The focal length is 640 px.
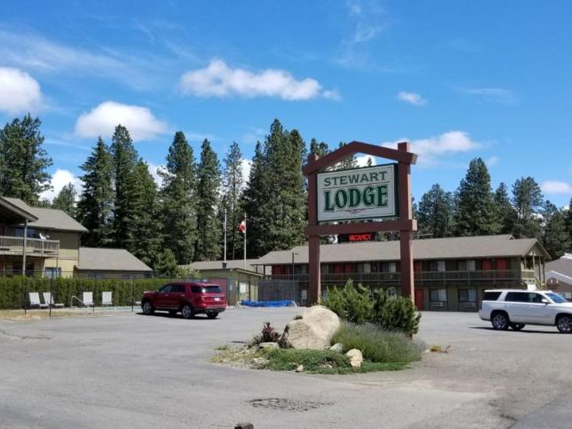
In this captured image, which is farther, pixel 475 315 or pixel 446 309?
pixel 446 309

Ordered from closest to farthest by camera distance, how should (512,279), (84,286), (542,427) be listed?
(542,427)
(84,286)
(512,279)

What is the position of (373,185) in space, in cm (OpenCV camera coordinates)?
(294, -99, 2154)

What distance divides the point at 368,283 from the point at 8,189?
1572 inches

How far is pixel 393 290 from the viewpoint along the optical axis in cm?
2000

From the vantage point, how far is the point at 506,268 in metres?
57.0

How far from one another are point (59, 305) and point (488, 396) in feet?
99.9

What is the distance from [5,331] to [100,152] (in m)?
50.9

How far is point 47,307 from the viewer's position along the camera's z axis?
36313mm

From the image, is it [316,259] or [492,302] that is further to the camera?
[492,302]

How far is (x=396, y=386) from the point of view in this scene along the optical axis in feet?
42.4

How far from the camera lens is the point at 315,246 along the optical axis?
22746 millimetres

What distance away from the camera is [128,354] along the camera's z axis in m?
17.5

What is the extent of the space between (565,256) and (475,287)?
22192 mm

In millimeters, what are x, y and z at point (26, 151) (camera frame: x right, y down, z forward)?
(-29004, -7036, 70080)

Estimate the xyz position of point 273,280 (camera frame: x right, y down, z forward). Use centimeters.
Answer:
(-114, 615, 5956)

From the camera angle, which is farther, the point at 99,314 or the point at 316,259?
the point at 99,314

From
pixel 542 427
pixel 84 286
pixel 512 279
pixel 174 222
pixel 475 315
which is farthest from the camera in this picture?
pixel 174 222

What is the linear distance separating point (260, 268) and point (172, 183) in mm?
15439

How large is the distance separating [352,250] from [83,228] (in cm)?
2793

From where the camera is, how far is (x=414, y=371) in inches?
600

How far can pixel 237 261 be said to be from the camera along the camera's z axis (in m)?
74.7

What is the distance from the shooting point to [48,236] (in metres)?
50.3
